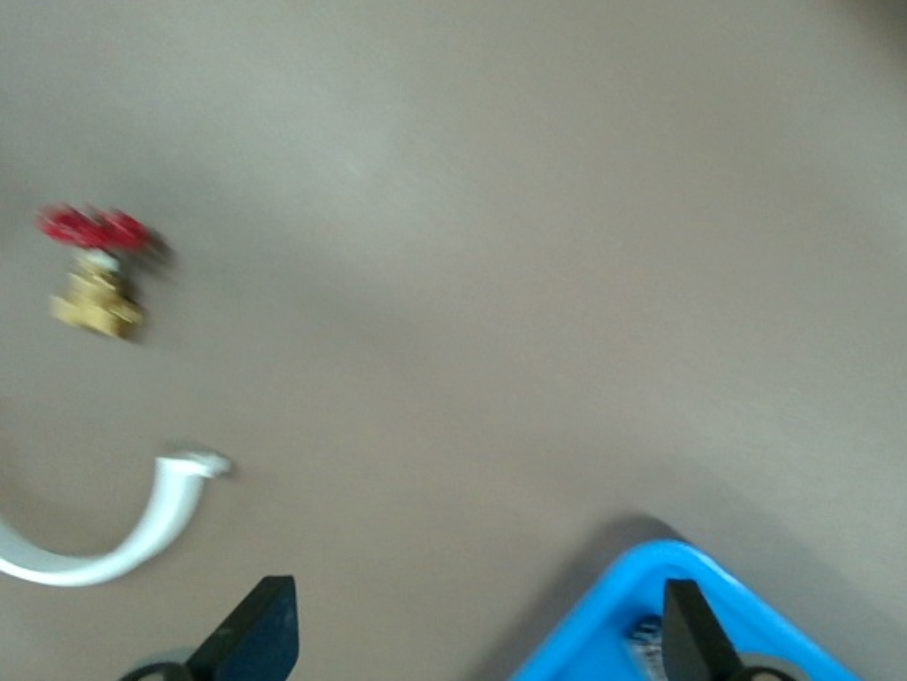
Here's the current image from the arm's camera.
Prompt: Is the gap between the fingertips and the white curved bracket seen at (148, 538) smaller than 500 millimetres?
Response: yep

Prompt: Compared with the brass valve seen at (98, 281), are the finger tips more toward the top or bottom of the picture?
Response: The finger tips are closer to the bottom edge than the brass valve seen at (98, 281).

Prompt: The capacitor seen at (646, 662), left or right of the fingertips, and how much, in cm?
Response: Close to 8.9 centimetres right.

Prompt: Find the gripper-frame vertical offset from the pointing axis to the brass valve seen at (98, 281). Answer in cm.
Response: Move 10.1 centimetres up.

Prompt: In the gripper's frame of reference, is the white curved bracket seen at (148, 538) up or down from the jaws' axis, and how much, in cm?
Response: Move 6.0 centimetres down.

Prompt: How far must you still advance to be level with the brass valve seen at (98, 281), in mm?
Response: About 219 millimetres, forward only.

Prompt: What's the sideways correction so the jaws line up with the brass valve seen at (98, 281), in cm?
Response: Approximately 24.5 centimetres left.

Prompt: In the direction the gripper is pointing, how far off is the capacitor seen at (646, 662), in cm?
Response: 21.0 centimetres ahead.

